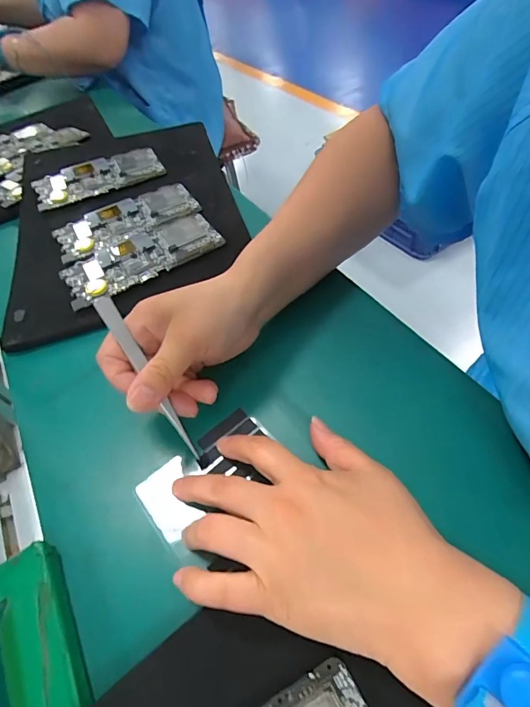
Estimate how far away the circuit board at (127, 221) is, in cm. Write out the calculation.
Edge pixels: (60, 248), (192, 196)
True span across the view ≈ 16.4 cm
Apparent span = √((192 - 60)² + (248 - 196)²) = 142 px
Focal length ≈ 410 px
Depth = focal length · true span / apparent span = 410 · 16.4 / 142 = 47.4 cm
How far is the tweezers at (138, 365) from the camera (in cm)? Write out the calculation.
Edge pixels: (98, 296), (199, 458)
True span across the view ≈ 12.7 cm
Apparent span = √((199 - 98)² + (458 - 296)²) = 191 px
Depth = focal length · true span / apparent span = 410 · 12.7 / 191 = 27.3 cm
